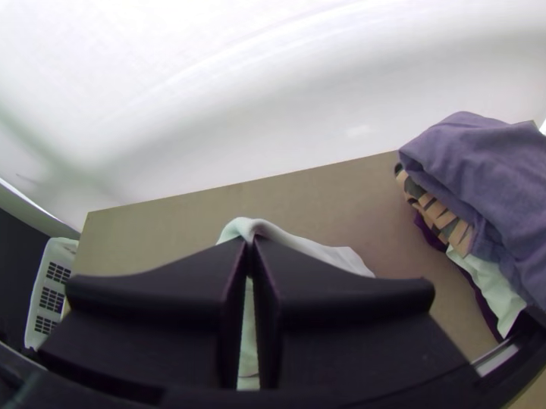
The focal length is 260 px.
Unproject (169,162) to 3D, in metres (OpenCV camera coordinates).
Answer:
(-0.230, -0.091, 0.542)

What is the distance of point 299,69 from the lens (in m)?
0.350

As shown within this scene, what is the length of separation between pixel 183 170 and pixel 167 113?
0.171 m

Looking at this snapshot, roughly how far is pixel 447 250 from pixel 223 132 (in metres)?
0.415

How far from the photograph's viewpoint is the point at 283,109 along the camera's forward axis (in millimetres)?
419

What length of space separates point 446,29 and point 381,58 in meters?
0.126

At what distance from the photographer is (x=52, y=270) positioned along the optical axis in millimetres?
825

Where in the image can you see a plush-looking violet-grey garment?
(509,205)

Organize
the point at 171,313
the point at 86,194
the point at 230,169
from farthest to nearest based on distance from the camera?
the point at 86,194 > the point at 230,169 > the point at 171,313

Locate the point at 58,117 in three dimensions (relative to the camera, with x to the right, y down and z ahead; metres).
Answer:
(-0.466, -0.175, 0.399)

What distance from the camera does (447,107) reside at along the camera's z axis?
0.385 m

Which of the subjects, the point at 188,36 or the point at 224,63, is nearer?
the point at 188,36

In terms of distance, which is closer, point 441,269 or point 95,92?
point 441,269

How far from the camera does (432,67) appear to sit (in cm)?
32.3

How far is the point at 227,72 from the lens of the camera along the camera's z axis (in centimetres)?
35.3

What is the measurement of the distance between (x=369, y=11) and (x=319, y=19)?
7.2cm

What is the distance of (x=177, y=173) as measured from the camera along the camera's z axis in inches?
22.70

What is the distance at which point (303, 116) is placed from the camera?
430 mm
